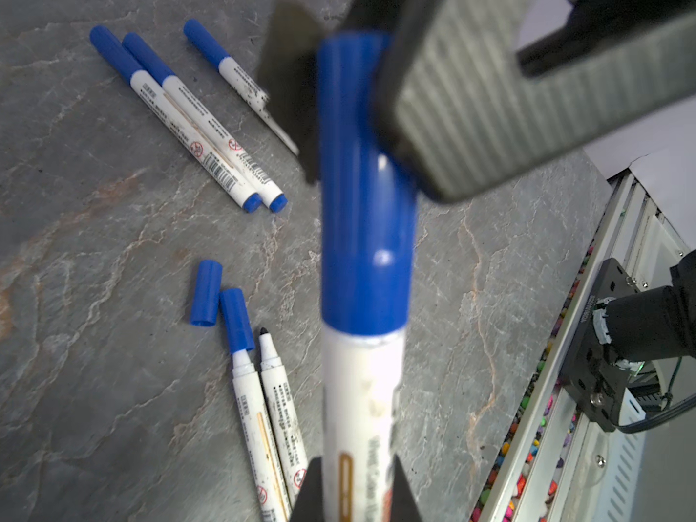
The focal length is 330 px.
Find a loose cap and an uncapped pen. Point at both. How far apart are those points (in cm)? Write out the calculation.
Loose cap: pixel (206, 293), depth ≈ 18.2 cm
Uncapped pen: pixel (277, 401), depth ≈ 18.1 cm
Gap across the image ≈ 6.8 cm
Depth gap = 18.2 − 18.1 = 0.1 cm
Straight-line distance = √(gap across the image² + depth gap²) = √(6.8² + 0.1²) = 6.8 cm
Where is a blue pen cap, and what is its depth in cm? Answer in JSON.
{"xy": [364, 203], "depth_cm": 4.0}
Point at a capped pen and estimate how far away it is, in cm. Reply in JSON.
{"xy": [249, 386], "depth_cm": 17.7}
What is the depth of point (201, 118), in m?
0.21
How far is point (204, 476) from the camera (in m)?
0.17
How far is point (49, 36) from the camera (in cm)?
19.8
